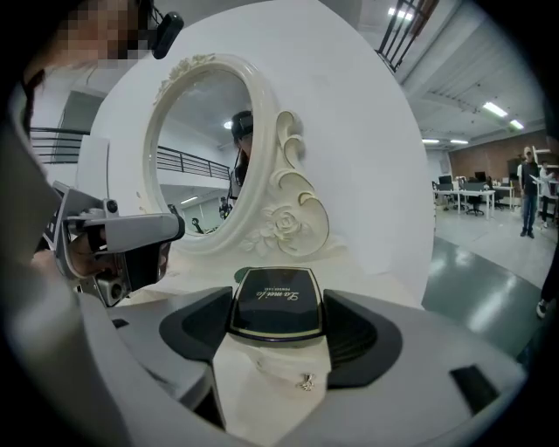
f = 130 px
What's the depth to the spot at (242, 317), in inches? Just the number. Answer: 3
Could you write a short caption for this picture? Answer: Gripper reaching for a dark case before an ornate mirror
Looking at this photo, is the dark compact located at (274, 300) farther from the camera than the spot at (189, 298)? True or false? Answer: True
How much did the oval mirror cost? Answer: Can't tell from the photo
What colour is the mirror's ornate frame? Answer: Creamy white
